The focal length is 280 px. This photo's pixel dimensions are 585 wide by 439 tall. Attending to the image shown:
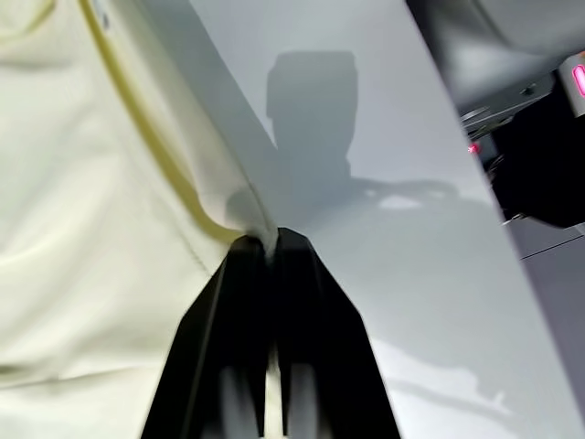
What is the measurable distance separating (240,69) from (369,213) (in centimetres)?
10.1

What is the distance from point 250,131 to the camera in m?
0.143

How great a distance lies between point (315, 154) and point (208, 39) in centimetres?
8.5

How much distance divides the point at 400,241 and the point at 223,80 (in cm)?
12.4

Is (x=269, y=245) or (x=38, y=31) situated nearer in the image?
(x=269, y=245)

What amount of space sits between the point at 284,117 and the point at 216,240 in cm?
7.6

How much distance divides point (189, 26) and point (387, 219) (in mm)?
147

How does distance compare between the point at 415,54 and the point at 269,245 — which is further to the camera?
the point at 415,54

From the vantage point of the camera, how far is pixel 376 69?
13.9cm

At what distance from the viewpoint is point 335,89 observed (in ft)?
0.462

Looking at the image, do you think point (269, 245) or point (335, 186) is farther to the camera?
point (335, 186)

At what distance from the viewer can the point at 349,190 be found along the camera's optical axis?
13.9cm

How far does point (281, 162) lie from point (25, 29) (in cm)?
15.1

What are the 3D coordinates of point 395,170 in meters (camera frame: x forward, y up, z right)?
(0.138, 0.031, 0.051)

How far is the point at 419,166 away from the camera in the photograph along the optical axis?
0.448ft

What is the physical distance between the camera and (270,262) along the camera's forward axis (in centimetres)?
8.0

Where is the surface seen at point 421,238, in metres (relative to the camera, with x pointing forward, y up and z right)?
(0.136, -0.003, 0.064)

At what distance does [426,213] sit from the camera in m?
0.136

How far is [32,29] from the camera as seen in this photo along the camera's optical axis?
137mm

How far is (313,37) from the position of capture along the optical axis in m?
0.143

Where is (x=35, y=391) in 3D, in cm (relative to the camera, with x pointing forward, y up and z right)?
(14.7, -8.7, -14.0)
